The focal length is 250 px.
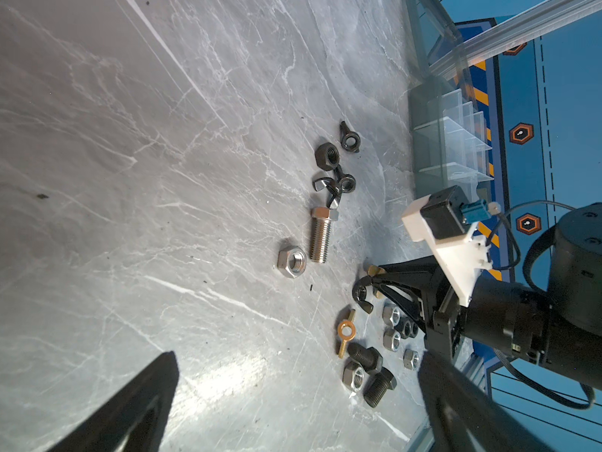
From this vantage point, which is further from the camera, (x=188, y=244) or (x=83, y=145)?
(x=188, y=244)

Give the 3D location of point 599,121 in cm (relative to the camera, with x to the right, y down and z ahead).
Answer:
(59.7, -19.5, 50.6)

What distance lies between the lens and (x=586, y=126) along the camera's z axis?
0.518 meters

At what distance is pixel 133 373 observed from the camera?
0.490 ft

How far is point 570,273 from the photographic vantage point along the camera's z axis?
0.167m

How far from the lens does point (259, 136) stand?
21.5 cm

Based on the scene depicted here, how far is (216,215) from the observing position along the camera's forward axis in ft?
0.613

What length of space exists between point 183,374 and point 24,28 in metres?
0.198

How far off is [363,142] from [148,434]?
31.8 centimetres

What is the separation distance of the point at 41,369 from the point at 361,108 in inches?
13.80

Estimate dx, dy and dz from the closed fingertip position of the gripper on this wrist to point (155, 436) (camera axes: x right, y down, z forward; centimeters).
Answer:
(-4.5, 1.3, -1.3)

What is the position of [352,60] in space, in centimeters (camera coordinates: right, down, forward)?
(6.5, -19.4, 31.4)

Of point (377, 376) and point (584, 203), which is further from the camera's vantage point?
point (584, 203)

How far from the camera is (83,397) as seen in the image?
5.29 inches

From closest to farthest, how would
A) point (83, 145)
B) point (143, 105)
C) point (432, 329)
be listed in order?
point (83, 145), point (143, 105), point (432, 329)

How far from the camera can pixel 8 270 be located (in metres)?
0.117

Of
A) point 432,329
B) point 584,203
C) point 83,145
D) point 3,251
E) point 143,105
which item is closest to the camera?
point 3,251

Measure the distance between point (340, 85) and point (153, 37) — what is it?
0.654 ft

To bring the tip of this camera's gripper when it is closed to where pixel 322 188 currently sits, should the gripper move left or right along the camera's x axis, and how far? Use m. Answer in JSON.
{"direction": "right", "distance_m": 0.023}

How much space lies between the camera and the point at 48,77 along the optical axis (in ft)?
0.421

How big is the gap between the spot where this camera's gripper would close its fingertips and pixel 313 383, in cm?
17.9

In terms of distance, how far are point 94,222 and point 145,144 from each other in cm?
5.2

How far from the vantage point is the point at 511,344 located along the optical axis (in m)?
0.212

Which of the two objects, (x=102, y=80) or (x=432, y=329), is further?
(x=432, y=329)

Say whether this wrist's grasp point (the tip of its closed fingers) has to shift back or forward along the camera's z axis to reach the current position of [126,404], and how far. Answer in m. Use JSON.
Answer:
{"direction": "back", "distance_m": 0.026}

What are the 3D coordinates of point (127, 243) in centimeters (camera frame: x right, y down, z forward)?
(-10.2, 1.0, 14.9)

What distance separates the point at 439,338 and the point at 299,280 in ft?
0.461
